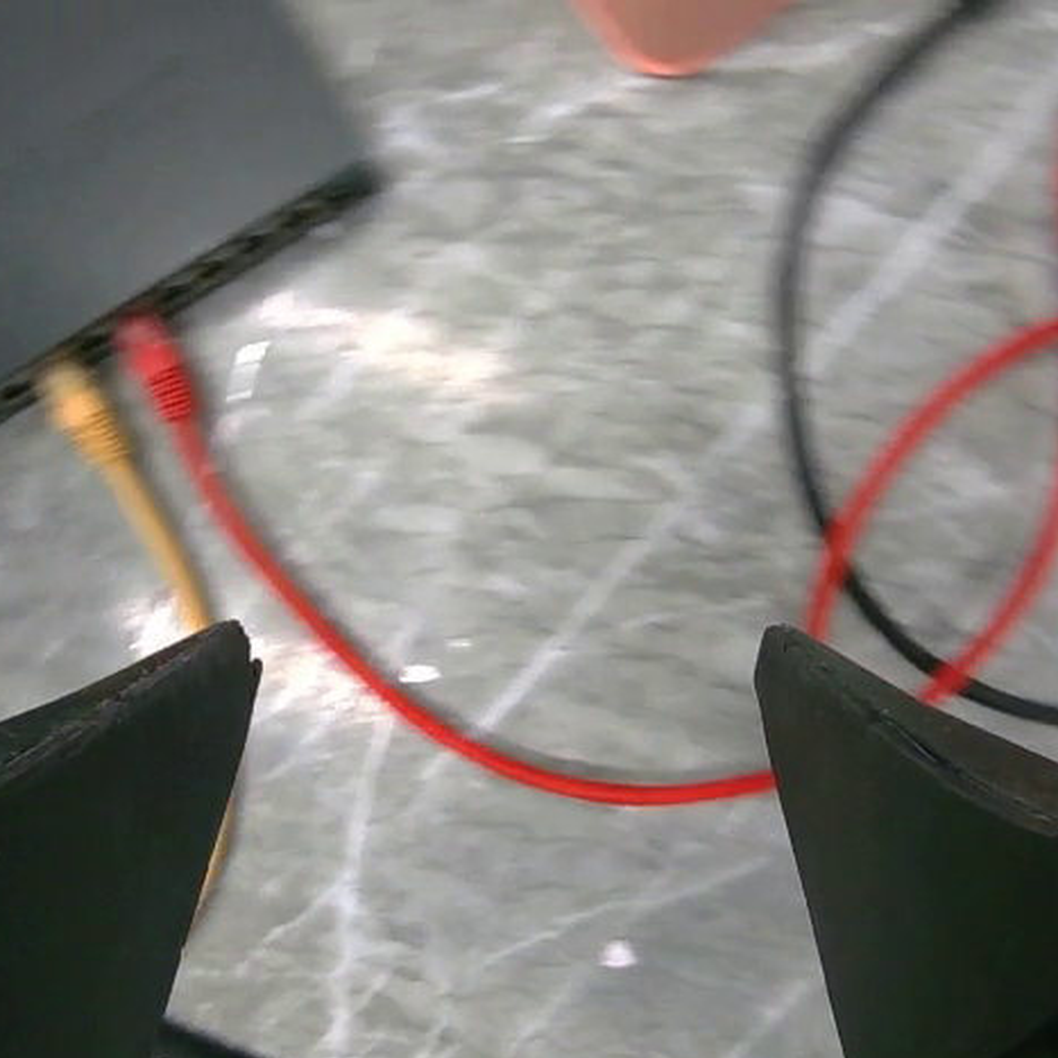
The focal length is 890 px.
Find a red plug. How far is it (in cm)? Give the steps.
Position in the image: (146, 345)
Endpoints: (130, 314), (183, 422)
Apparent size = √((183 - 130)² + (422 - 314)²) = 120 px
Actual size ≈ 3.5 cm
Depth = focal length × actual size / apparent size = 890 × 3.5 / 120 = 26.0 cm
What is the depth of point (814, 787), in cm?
12.2
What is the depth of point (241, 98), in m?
0.26
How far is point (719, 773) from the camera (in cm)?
27.3
